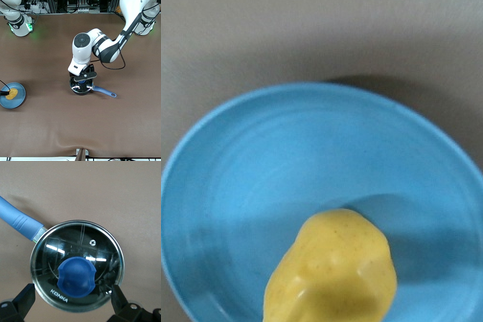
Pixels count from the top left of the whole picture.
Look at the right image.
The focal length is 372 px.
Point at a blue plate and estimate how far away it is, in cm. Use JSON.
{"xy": [229, 193], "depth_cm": 21.6}
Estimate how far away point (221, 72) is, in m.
0.20
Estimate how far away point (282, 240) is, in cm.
22.4
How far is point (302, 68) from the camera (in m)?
0.19
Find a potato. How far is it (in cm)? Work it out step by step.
Position in the image: (330, 297)
Endpoints: (282, 259), (380, 320)
Apparent size = sqrt((380 - 282)^2 + (320 - 259)^2) = 115 px
Real size ≈ 6.2 cm
Depth = focal length * real size / apparent size = 372 * 6.2 / 115 = 20.1 cm
